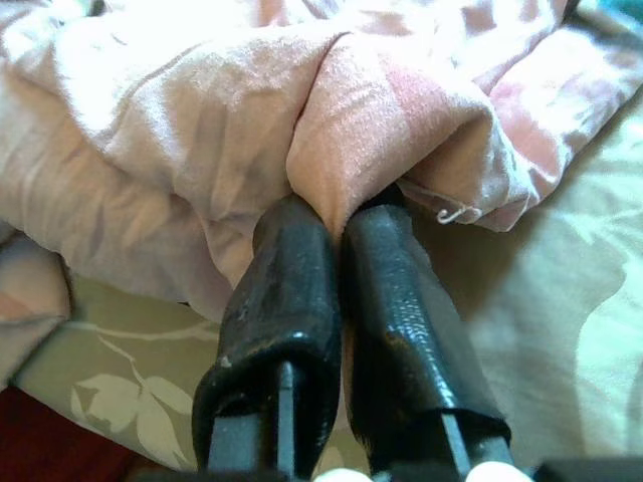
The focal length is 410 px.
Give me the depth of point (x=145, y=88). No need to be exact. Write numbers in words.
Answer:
ten centimetres
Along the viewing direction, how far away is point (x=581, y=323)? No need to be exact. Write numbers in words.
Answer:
fourteen centimetres
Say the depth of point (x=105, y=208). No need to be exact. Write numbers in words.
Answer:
fourteen centimetres
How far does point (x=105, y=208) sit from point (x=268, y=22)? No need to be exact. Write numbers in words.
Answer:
thirteen centimetres
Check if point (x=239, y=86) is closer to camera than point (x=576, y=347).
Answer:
yes
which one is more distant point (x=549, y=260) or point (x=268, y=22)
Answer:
point (x=268, y=22)
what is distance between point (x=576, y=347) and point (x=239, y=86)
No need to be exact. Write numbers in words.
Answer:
fourteen centimetres
